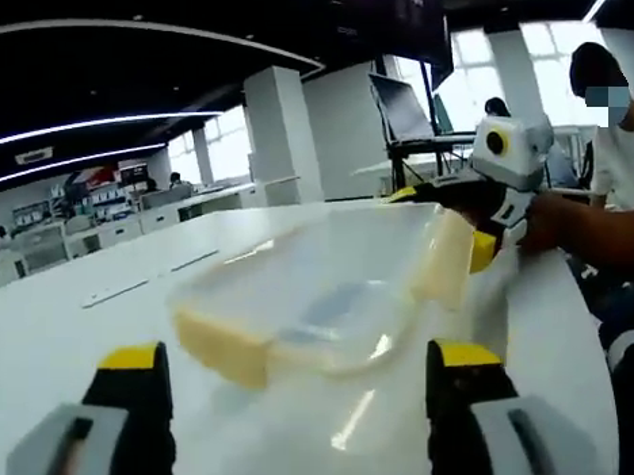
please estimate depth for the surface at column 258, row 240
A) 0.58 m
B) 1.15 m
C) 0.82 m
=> A
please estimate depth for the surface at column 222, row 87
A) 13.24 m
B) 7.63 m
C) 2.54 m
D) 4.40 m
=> D
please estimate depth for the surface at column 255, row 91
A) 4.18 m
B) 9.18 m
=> A
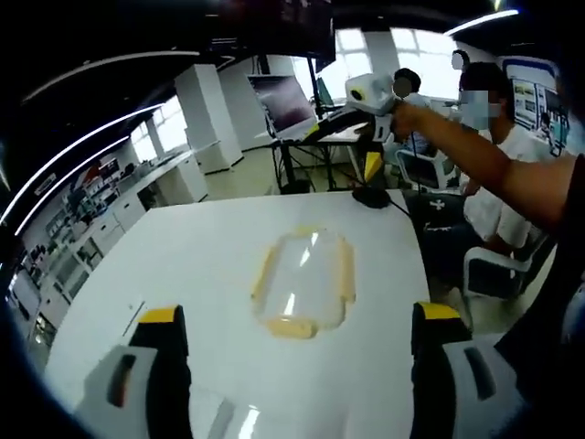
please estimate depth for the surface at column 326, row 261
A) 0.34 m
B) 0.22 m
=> A
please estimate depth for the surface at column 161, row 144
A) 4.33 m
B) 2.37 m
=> A
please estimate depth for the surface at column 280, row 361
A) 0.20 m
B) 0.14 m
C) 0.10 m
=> A
